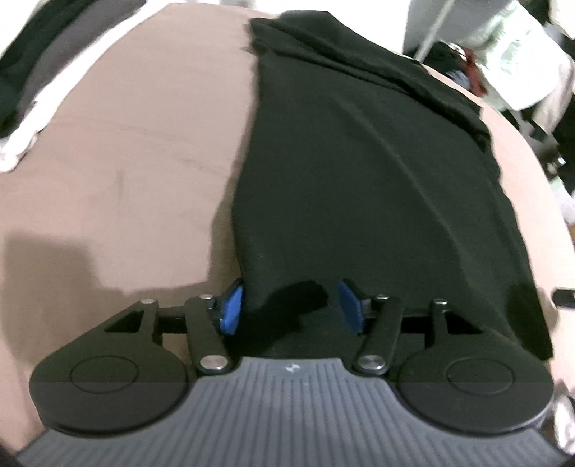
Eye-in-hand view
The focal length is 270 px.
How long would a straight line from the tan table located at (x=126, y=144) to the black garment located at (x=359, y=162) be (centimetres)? Estimated: 22.6 centimeters.
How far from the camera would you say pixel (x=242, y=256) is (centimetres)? It's 16.6 centimeters away.
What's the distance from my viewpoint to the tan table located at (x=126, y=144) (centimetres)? It's about 21.5 centimeters away.
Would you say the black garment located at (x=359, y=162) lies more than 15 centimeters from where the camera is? yep
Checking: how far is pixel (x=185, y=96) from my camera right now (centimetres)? It's about 26.2 centimeters away.
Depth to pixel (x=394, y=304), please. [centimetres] That's 9.7 centimeters.
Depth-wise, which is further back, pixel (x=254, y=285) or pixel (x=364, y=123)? Pixel (x=364, y=123) is farther.
